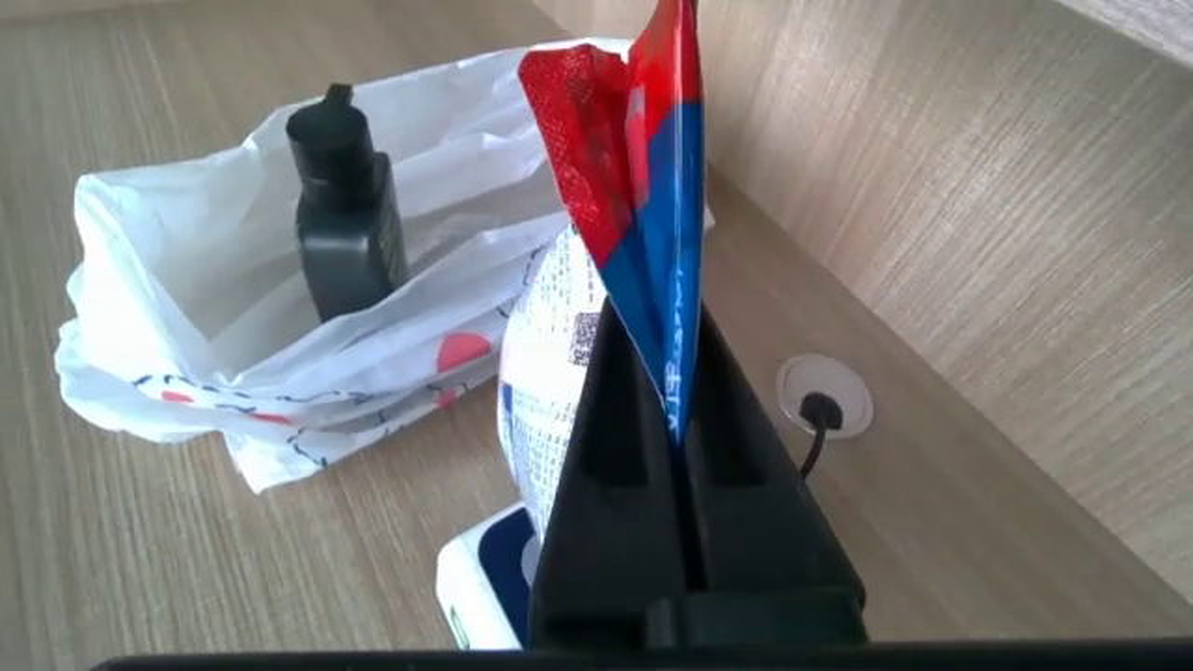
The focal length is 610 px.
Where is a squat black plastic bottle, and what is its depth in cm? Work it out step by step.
Pixel: (345, 217)
Edge pixels: (296, 208), (392, 192)
Size in the image = √((392 − 296)² + (208 − 192)²) = 97 px
Real size ≈ 4.1 cm
Depth = focal length × real size / size in the image = 610 × 4.1 / 97 = 25.8 cm
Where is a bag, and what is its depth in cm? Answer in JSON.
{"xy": [200, 353], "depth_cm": 24.8}
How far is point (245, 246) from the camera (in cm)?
34.5
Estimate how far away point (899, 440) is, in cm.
34.4
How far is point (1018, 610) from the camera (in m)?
0.291
